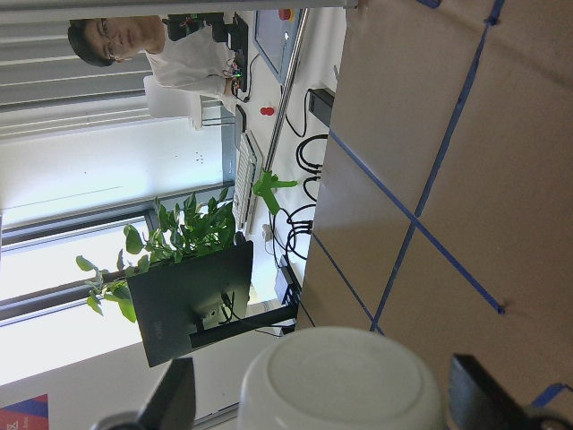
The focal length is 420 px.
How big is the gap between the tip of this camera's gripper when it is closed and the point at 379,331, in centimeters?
58.7

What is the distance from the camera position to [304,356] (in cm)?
12.2

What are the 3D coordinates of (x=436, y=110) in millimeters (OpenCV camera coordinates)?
(170, -120, 479)

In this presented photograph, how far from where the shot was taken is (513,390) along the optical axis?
46.8 cm

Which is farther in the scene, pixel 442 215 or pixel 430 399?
pixel 442 215

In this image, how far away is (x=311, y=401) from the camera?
0.351ft

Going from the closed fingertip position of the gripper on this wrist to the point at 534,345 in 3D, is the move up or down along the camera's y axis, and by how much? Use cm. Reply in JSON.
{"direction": "down", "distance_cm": 7.7}

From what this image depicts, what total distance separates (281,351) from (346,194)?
23.42 inches

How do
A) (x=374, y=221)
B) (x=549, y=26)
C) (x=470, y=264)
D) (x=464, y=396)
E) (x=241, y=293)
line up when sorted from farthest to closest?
(x=241, y=293), (x=374, y=221), (x=470, y=264), (x=549, y=26), (x=464, y=396)

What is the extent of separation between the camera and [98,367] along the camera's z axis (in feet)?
8.23

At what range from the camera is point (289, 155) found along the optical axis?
1.07 meters

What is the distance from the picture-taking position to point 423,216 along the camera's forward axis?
0.54 m

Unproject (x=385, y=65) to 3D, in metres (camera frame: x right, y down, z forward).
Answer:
(0.126, -0.194, 0.542)

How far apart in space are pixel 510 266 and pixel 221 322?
965 mm

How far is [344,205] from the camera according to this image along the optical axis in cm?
72.0

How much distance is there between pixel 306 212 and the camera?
97.9 cm

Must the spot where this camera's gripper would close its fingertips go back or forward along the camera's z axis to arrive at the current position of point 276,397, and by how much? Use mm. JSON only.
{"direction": "back", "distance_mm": 50}

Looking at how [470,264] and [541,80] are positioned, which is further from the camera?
[470,264]

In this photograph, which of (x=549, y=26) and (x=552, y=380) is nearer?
(x=549, y=26)

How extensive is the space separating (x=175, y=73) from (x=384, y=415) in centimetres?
159.0

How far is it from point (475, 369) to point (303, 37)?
0.78 metres

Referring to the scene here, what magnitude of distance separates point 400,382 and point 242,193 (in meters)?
1.37

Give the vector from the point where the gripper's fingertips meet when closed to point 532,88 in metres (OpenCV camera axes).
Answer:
(0.206, -0.171, 0.210)

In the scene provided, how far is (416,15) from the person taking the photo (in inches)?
18.63

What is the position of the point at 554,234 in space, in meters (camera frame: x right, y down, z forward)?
(0.245, 0.018, 0.381)

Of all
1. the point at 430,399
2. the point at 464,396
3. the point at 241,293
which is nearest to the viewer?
the point at 430,399

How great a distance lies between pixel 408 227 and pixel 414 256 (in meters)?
0.04
